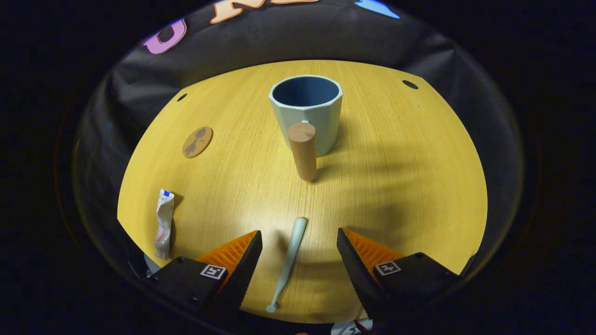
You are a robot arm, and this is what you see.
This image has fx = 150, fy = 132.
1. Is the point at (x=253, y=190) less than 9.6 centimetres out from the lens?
no
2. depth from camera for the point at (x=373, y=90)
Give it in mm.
Depth: 273 millimetres.
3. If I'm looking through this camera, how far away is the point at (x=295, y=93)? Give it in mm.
I'd say 174 millimetres.
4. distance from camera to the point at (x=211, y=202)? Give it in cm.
Its depth is about 20.2 centimetres.
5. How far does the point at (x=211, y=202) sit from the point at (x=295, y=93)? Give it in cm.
Approximately 21.9 centimetres.
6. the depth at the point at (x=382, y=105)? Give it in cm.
That's 24.8 centimetres.
